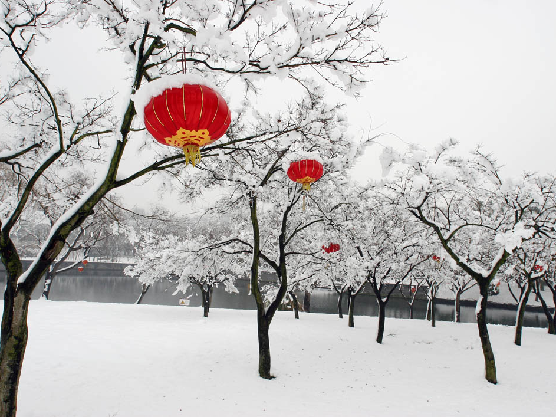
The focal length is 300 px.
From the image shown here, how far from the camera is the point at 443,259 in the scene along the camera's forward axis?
38.3 ft

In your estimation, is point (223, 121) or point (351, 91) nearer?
point (223, 121)

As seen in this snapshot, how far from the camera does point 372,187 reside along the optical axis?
29.0 feet

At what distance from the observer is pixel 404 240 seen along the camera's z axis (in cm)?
1251

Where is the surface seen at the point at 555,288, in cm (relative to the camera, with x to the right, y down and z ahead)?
(1575, 455, 1673)

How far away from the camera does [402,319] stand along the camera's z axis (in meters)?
20.1

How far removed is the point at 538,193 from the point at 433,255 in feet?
19.0

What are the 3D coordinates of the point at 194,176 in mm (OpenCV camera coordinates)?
(-2220, -850, 8063)

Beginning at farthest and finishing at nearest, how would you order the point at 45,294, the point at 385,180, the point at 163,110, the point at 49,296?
the point at 49,296 → the point at 45,294 → the point at 385,180 → the point at 163,110

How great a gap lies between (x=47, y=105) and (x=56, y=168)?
1.83 metres

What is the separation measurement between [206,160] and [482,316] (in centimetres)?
867

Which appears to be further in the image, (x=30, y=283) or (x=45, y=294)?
(x=45, y=294)

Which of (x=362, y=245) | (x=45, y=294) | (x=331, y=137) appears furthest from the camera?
(x=45, y=294)

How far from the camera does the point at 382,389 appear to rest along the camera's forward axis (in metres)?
7.66

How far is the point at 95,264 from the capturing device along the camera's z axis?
1950 inches

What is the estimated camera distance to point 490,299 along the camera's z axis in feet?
117

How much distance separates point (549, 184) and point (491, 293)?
2523cm

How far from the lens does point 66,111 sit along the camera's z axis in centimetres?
571

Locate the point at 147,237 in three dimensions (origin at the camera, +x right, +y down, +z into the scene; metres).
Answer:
(-8.54, 1.89, 19.74)

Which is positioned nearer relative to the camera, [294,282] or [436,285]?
[294,282]

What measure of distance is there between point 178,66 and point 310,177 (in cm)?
295

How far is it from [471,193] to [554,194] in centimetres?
201

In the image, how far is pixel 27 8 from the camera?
4.22 meters
